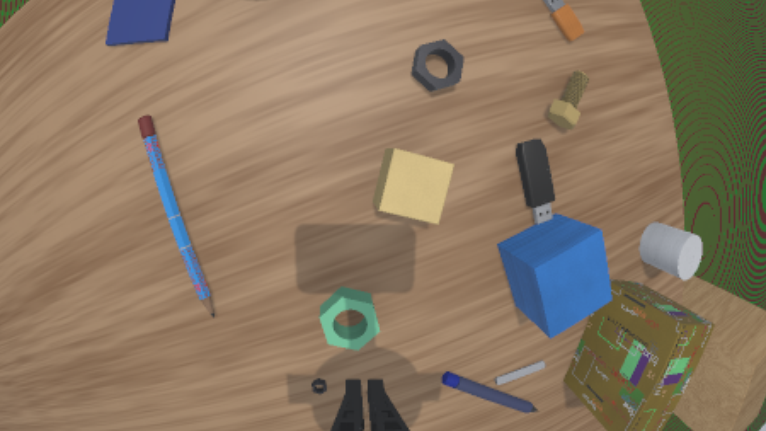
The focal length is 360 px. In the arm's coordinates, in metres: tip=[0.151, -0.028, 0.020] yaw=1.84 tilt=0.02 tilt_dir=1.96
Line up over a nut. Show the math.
Nut: at (351, 333)
Where the gripper would land: (354, 307)
Gap right in the image ~ -0.002 m
Gap up in the image ~ -0.013 m
Image right, in the arm's axes = (cos(yaw), sin(yaw)) = (cos(1.84), sin(1.84)) = (-0.266, 0.964)
Image up, in the arm's axes = (-sin(yaw), cos(yaw)) = (-0.964, -0.266)
Move = gap right * image right + gap up * image up = -0.002 * (-0.266, 0.964) + (-0.013) * (-0.964, -0.266) = (0.013, 0.002) m
Target = tip + move = (0.151, -0.028) + (0.013, 0.002) = (0.164, -0.026) m
Length of the move = sqrt(0.013**2 + 0.002**2) = 0.013 m
Lined up to begin with (within 0.02 m)? 0.013 < 0.02, so yes
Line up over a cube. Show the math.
Cube: at (412, 184)
Where the gripper would land: (354, 307)
Gap right in the image ~ 0.026 m
Gap up in the image ~ 0.080 m
Image right, in the arm's axes = (cos(yaw), sin(yaw)) = (cos(1.84), sin(1.84)) = (-0.266, 0.964)
Image up, in the arm's axes = (-sin(yaw), cos(yaw)) = (-0.964, -0.266)
Move = gap right * image right + gap up * image up = 0.026 * (-0.266, 0.964) + 0.080 * (-0.964, -0.266) = (-0.084, 0.004) m
Target = tip + move = (0.151, -0.028) + (-0.084, 0.004) = (0.067, -0.024) m
Length of the move = sqrt((-0.084)**2 + 0.004**2) = 0.084 m
Lined up to begin with (within 0.02 m)? 0.084 >= 0.02, so no
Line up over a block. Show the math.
Block: at (557, 273)
Where the gripper would land: (354, 307)
Gap right in the image ~ 0.106 m
Gap up in the image ~ 0.038 m
Image right, in the arm's axes = (cos(yaw), sin(yaw)) = (cos(1.84), sin(1.84)) = (-0.266, 0.964)
Image up, in the arm's axes = (-sin(yaw), cos(yaw)) = (-0.964, -0.266)
Move = gap right * image right + gap up * image up = 0.106 * (-0.266, 0.964) + 0.038 * (-0.964, -0.266) = (-0.065, 0.092) m
Target = tip + move = (0.151, -0.028) + (-0.065, 0.092) = (0.086, 0.064) m
Length of the move = sqrt((-0.065)**2 + 0.092**2) = 0.113 m
Lined up to begin with (within 0.02 m)? 0.113 >= 0.02, so no
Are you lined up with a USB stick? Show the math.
USB stick: at (537, 178)
Where the gripper would land: (354, 307)
Gap right in the image ~ 0.110 m
Gap up in the image ~ 0.085 m
Image right, in the arm's axes = (cos(yaw), sin(yaw)) = (cos(1.84), sin(1.84)) = (-0.266, 0.964)
Image up, in the arm's axes = (-sin(yaw), cos(yaw)) = (-0.964, -0.266)
Move = gap right * image right + gap up * image up = 0.110 * (-0.266, 0.964) + 0.085 * (-0.964, -0.266) = (-0.111, 0.083) m
Target = tip + move = (0.151, -0.028) + (-0.111, 0.083) = (0.040, 0.055) m
Length of the move = sqrt((-0.111)**2 + 0.083**2) = 0.139 m
Lined up (within 0.02 m)? 0.139 >= 0.02, so no
